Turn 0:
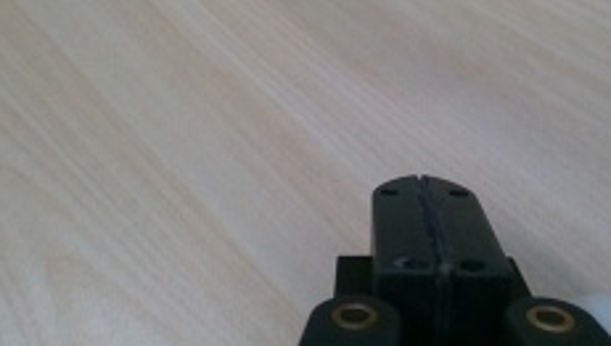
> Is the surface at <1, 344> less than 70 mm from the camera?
no
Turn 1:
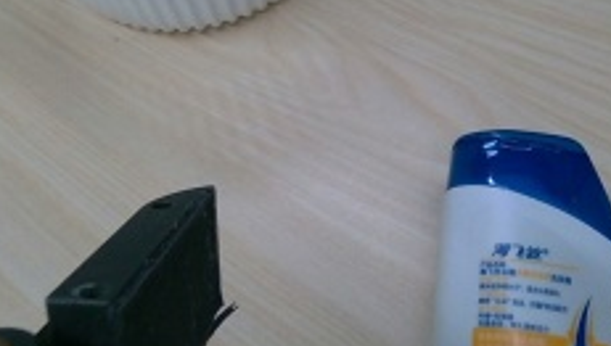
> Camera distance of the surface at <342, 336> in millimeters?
179 mm
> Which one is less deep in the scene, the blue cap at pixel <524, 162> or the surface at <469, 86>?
the blue cap at pixel <524, 162>
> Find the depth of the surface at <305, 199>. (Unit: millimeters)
208 mm
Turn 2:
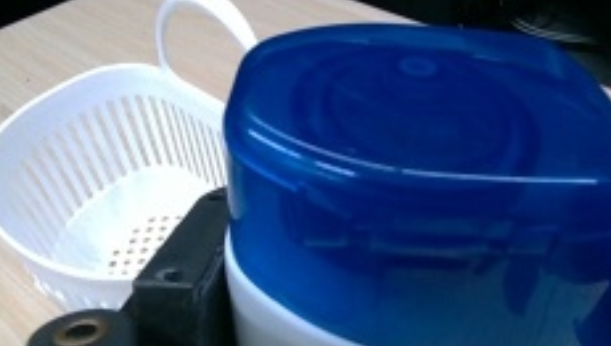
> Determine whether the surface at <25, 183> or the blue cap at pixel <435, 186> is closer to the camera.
the blue cap at pixel <435, 186>
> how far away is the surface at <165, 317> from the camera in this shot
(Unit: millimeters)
72 mm
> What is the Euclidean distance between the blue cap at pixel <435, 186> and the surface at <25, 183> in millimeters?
291 mm
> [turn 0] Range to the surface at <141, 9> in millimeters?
187 mm
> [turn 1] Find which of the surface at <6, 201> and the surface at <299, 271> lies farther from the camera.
the surface at <6, 201>
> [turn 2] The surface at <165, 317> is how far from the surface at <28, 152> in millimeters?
267 mm
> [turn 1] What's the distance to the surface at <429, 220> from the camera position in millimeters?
196 mm
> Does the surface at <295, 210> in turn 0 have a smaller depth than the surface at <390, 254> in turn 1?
yes
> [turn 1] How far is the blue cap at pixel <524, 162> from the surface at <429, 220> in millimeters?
45 mm
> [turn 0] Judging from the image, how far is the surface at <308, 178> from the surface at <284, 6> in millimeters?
58 mm
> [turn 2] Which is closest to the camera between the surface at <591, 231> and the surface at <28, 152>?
the surface at <591, 231>
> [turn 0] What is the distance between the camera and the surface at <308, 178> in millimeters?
148 mm
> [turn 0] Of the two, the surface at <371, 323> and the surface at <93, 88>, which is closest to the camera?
the surface at <371, 323>
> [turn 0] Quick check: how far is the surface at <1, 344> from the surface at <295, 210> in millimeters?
79 mm
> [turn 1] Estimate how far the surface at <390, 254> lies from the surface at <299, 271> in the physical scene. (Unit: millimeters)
31 mm
